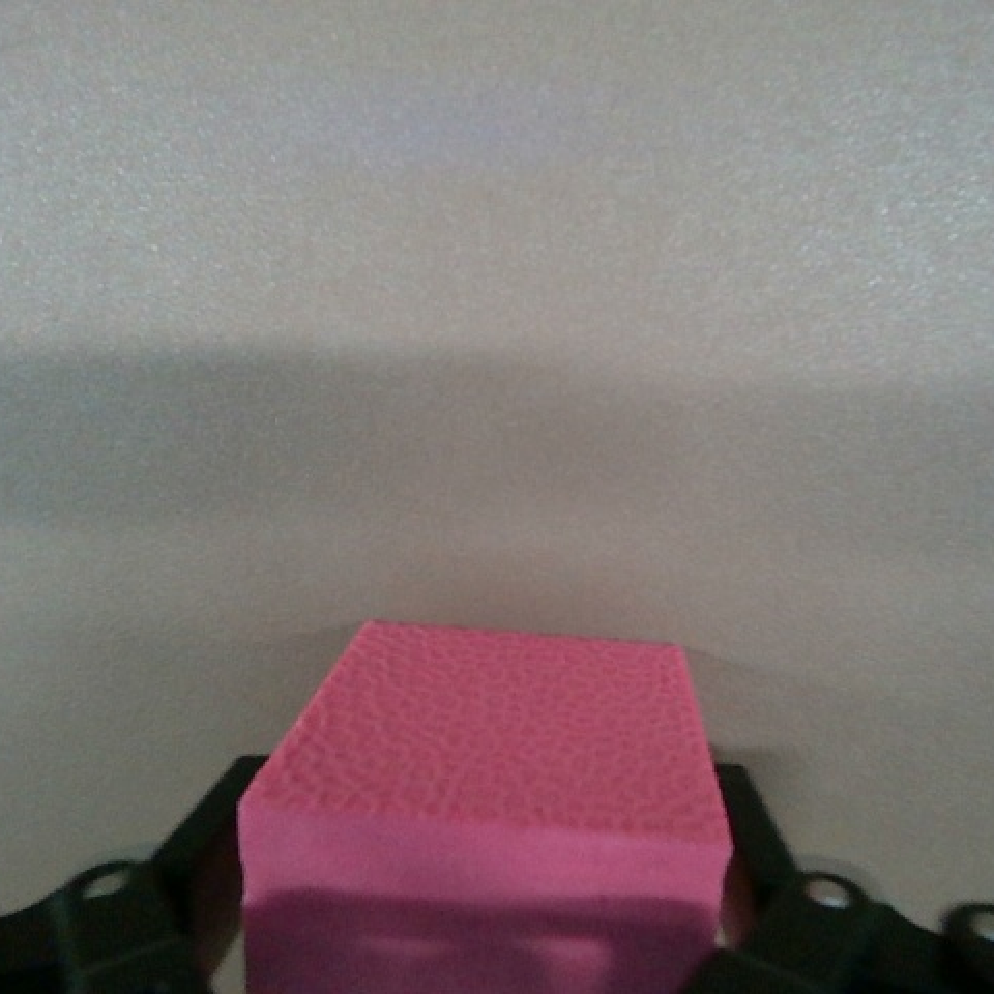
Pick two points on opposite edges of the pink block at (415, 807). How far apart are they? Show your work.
Physical span ≈ 6.3 cm
Edge pixels: (241, 807), (721, 807)
Span in the image = 721 - 241 = 480 px
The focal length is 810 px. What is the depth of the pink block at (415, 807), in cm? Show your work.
Depth = focal length * physical span / span in the image = 810 * 6.3 / 480 = 10.6 cm
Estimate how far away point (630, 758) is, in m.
0.116
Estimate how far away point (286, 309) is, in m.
0.139
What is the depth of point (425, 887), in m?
0.104
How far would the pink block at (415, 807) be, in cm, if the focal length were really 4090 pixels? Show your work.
Depth = focal length * physical span / span in the image = 4090 * 6.3 / 480 = 53.7 cm
